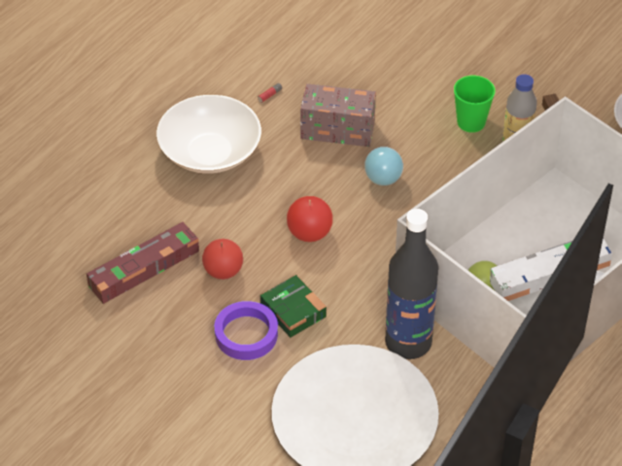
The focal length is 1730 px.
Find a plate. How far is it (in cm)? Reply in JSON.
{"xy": [355, 409], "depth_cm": 268.2}
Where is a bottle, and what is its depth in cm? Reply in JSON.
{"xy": [520, 106], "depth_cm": 295.0}
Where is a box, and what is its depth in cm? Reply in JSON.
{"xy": [337, 115], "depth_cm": 300.7}
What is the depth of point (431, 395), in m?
2.684
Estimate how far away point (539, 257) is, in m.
2.757
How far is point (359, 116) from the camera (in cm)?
300.2
